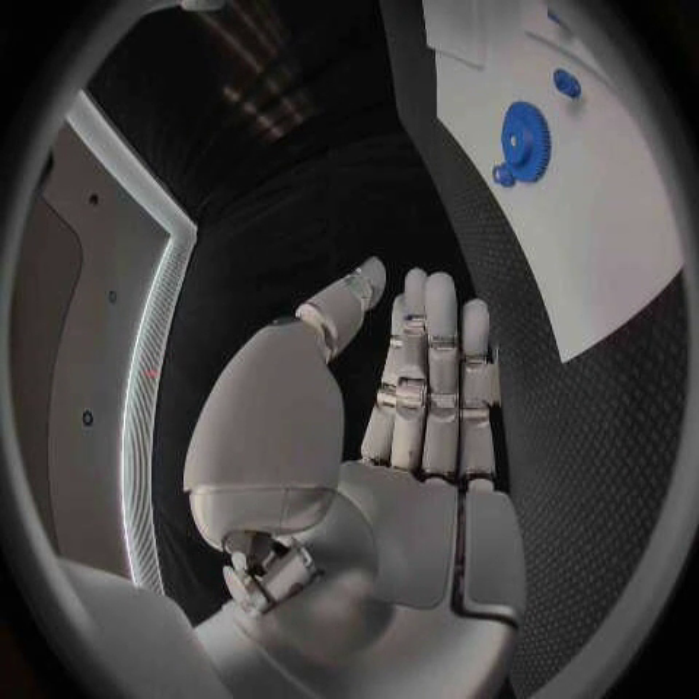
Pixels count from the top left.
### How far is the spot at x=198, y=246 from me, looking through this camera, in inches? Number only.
51.7

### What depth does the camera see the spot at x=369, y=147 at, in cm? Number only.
96.9

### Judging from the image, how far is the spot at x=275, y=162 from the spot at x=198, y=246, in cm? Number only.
88.1

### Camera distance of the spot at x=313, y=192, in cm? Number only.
100.4

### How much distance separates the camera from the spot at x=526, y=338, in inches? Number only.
7.4

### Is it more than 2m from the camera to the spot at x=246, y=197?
Nope

